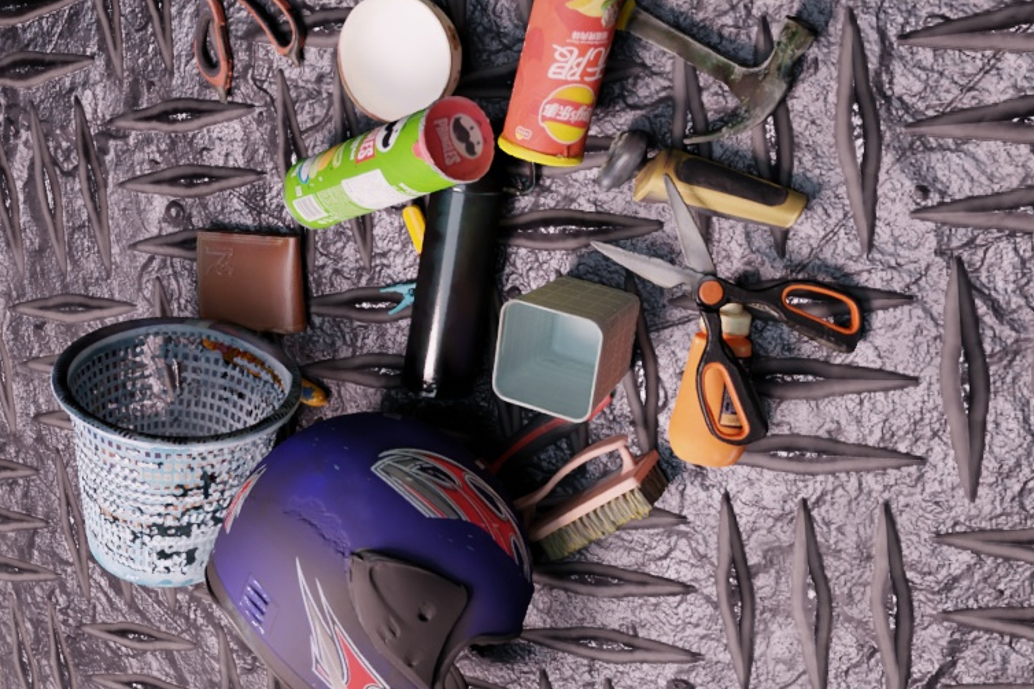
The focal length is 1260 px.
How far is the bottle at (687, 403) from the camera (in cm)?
104.2
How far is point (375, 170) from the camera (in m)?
1.05
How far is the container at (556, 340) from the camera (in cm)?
106.5
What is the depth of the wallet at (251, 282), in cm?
126.2
